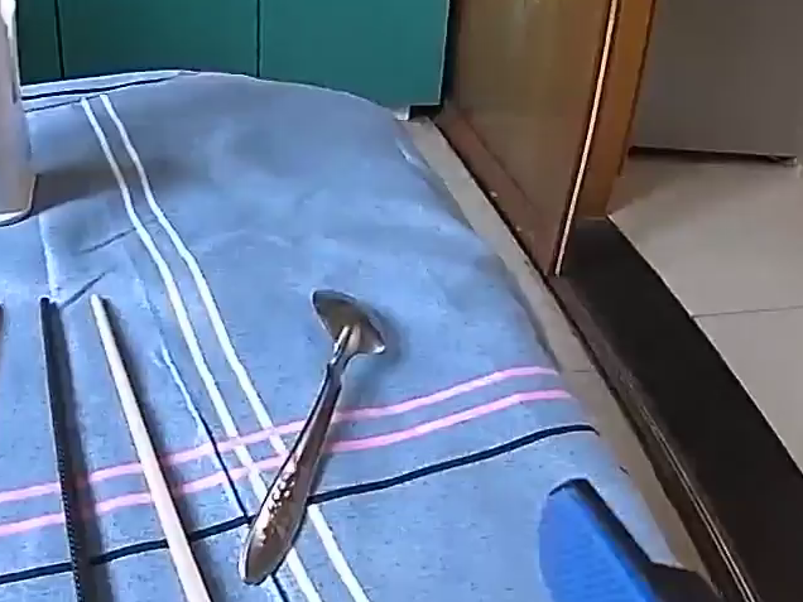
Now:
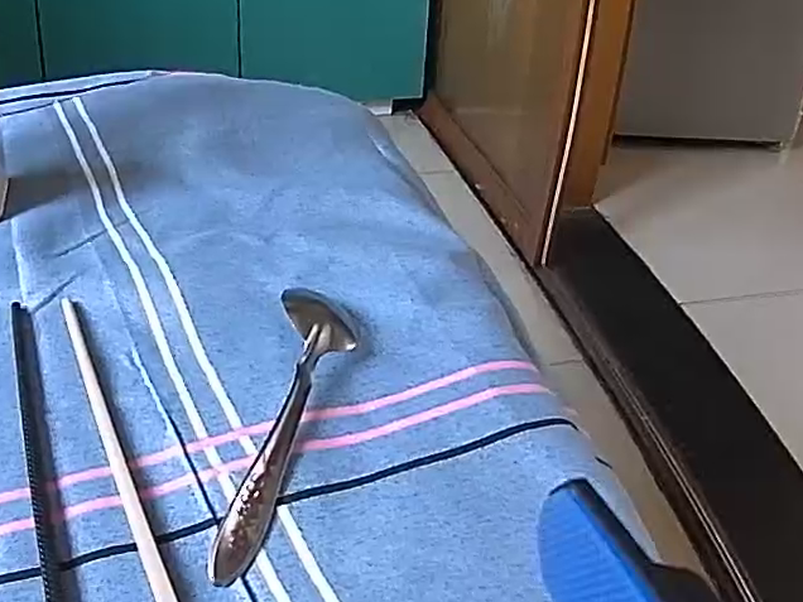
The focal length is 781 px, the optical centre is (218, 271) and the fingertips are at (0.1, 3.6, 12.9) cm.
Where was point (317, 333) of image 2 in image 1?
[347, 335]
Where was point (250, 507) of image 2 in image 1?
[281, 506]
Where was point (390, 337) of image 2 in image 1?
[419, 341]
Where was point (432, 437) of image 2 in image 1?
[459, 440]
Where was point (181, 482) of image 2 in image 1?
[211, 480]
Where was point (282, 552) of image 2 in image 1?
[312, 550]
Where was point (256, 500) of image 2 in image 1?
[287, 499]
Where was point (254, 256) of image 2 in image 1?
[283, 257]
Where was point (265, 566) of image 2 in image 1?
[296, 564]
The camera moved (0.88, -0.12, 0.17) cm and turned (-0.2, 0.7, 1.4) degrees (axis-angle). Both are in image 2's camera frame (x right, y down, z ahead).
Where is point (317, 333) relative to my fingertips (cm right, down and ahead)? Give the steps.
Match in image 1: (347, 335)
Lens distortion: small
With the camera's turn undone = (347, 335) rotated by (0.2, -0.7, -1.4) degrees = (339, 329)
Parallax in x = 339 - 317 = 22 px
Pixels from centre = 339 - 218 = 121 px
Depth = (focal length * move right - pixels from centre * move ahead) / parallax = (781 * 0.88 - 121 * 0.17) / 22 = (687.28 - 20.57) / 22 = 666.71 / 22 = 30.3 cm
Right of the camera = (x - centre x) * depth / focal length = (317 - 218) * 30.3 / 781 = 3.8 cm
Down from the camera = (y - centre y) * depth / focal length = (333 - 271) * 30.3 / 781 = 2.4 cm
From the fingertips = (right, down, depth) - fingertips = (3.8, 2.4, 30.3) - (0.1, 3.6, 12.9) = (3.7, -1.2, 17.4) cm
Between the fingers? no
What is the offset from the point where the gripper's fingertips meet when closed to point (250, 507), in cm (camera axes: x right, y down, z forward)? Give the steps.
Match in image 1: (281, 506)
Lens distortion: small
With the camera's turn undone = (281, 506) rotated by (0.2, -0.7, -1.4) degrees = (277, 501)
Parallax in x = 277 - 250 = 27 px
Pixels from centre = 277 - 218 = 59 px
Depth = (focal length * move right - pixels from centre * move ahead) / parallax = (781 * 0.88 - 59 * 0.17) / 27 = (687.28 - 10.03) / 27 = 677.25 / 27 = 25.1 cm
Right of the camera ≈ 1.1 cm
Down from the camera ≈ 7.9 cm
From the fingertips = (right, down, depth) - fingertips = (1.1, 7.9, 25.1) - (0.1, 3.6, 12.9) = (1.0, 4.3, 12.2) cm
Between the fingers? no
